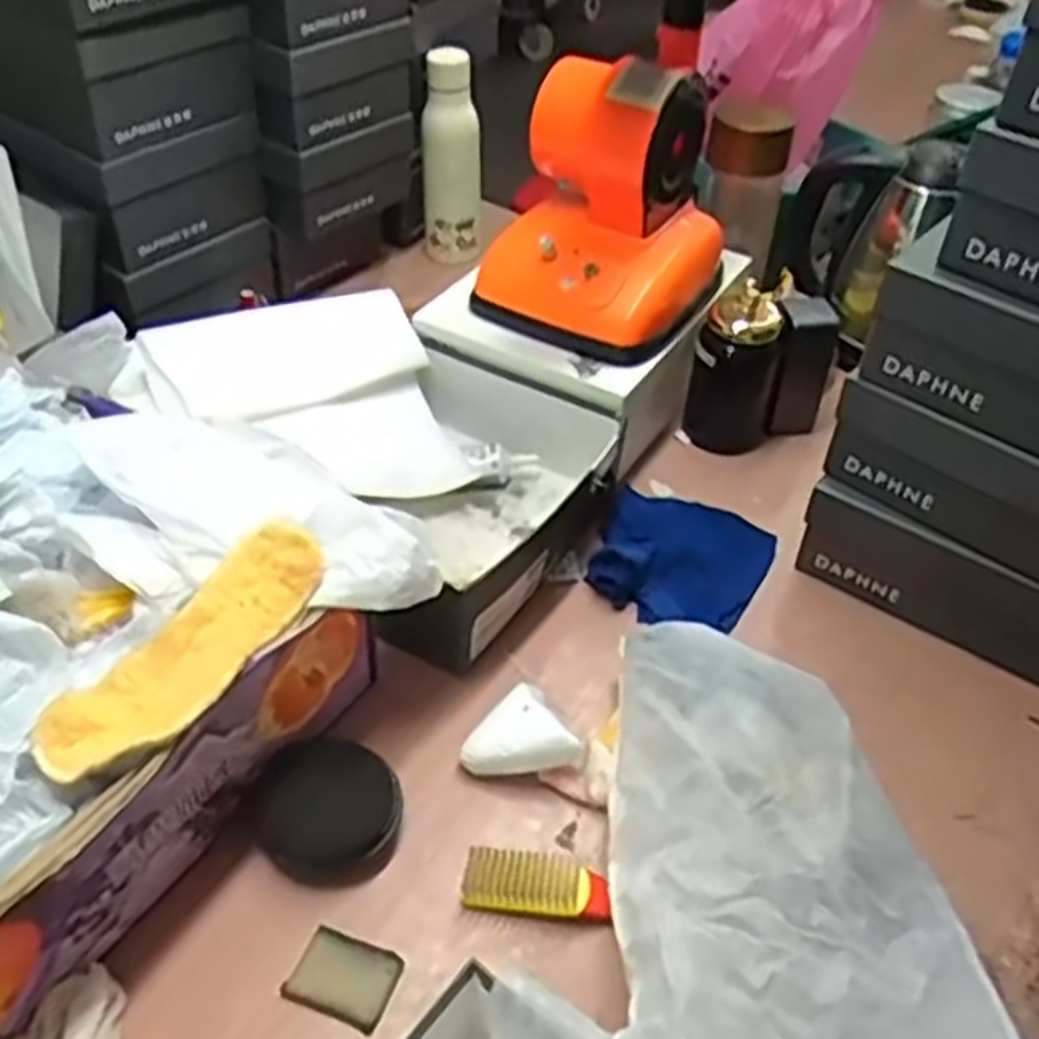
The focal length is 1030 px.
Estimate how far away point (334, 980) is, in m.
0.618
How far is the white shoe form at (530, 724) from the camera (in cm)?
72.6
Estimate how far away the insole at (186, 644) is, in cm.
60.7
